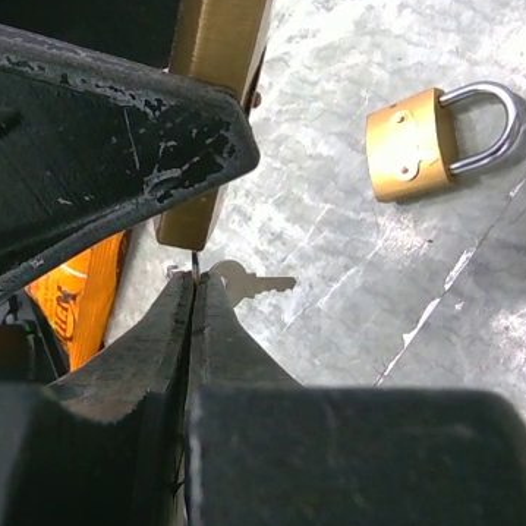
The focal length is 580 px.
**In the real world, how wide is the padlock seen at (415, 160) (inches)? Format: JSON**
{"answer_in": 1.3}

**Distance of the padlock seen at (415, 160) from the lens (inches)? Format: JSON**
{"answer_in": 8.3}

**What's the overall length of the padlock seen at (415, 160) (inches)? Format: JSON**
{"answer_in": 2.2}

